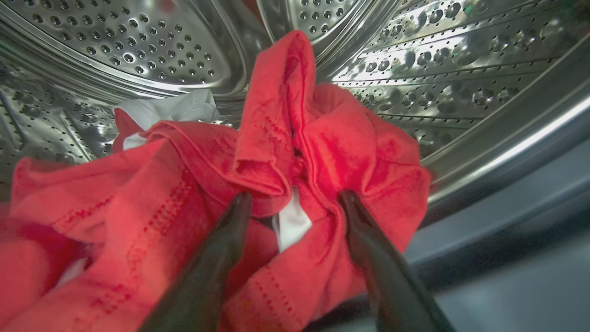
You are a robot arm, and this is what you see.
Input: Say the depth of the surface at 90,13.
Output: Roughly 8.8 in.
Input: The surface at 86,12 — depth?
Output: Roughly 8.8 in.
